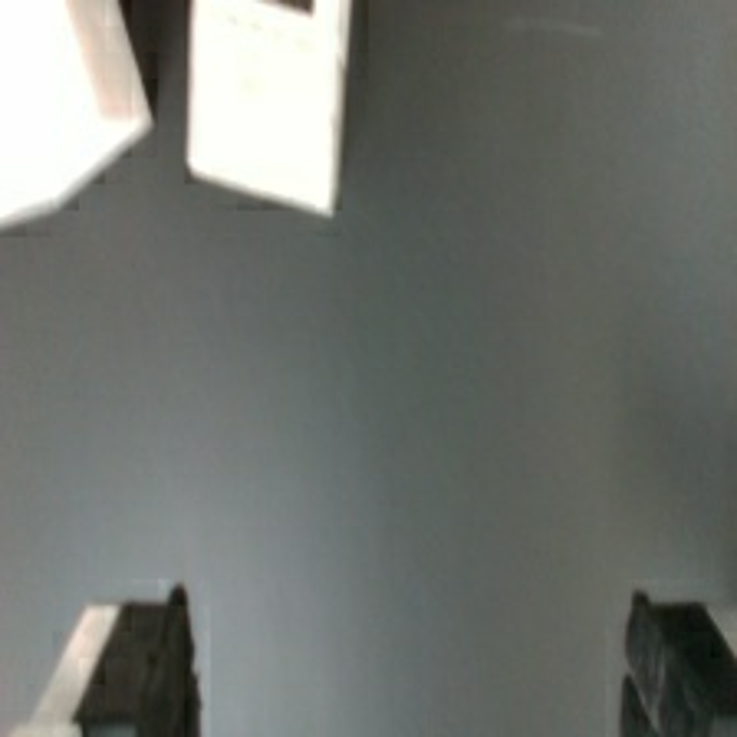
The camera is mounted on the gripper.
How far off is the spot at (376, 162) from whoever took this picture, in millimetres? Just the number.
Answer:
143
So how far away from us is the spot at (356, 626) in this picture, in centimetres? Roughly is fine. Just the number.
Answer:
16
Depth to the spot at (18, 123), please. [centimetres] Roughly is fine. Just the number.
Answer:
12
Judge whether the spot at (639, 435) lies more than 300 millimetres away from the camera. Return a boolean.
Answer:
False
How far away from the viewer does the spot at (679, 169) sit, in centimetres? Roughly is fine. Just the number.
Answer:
14
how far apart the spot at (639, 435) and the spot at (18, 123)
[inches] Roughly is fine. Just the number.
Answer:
7
